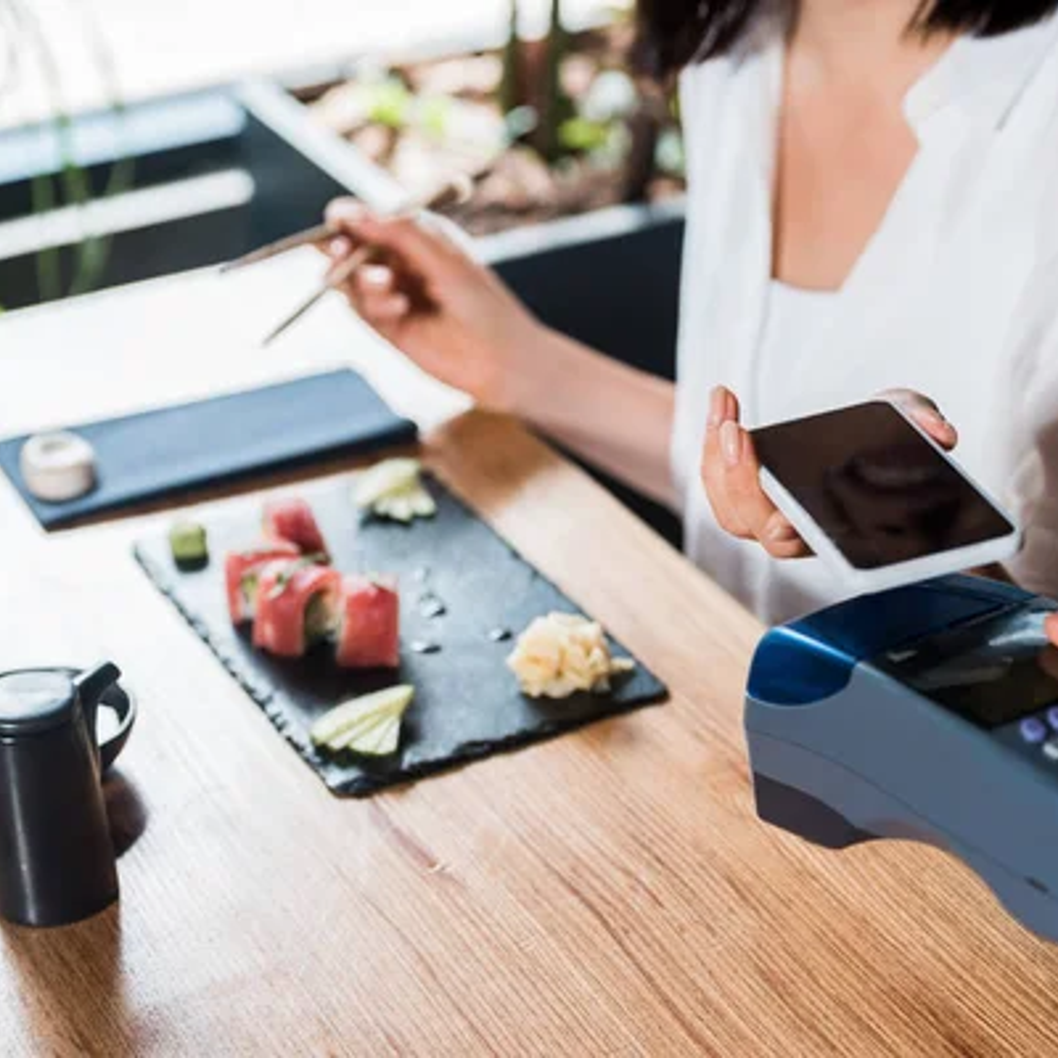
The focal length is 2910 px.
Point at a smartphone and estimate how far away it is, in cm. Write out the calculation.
Location: (879, 498)
Opposite edges: (752, 437), (1011, 556)
Apparent size = sqrt((1011 - 752)^2 + (556 - 437)^2) = 285 px
Actual size: about 10.2 cm
Depth = focal length * actual size / apparent size = 2910 * 10.2 / 285 = 104.1 cm
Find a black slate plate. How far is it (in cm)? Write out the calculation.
Location: (443, 678)
Opposite edges: (146, 572), (659, 699)
Apparent size = sqrt((659 - 146)^2 + (699 - 572)^2) = 528 px
Actual size: about 22.4 cm
Depth = focal length * actual size / apparent size = 2910 * 22.4 / 528 = 123.5 cm
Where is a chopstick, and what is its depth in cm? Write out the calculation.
Location: (334, 271)
Opposite edges: (220, 273), (453, 189)
Apparent size = sqrt((453 - 220)^2 + (273 - 189)^2) = 248 px
Actual size: about 12.2 cm
Depth = focal length * actual size / apparent size = 2910 * 12.2 / 248 = 143.2 cm
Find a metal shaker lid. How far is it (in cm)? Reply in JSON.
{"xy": [25, 702], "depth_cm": 104.1}
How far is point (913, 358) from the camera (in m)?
1.366
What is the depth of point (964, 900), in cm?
108.6
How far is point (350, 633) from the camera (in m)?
1.204
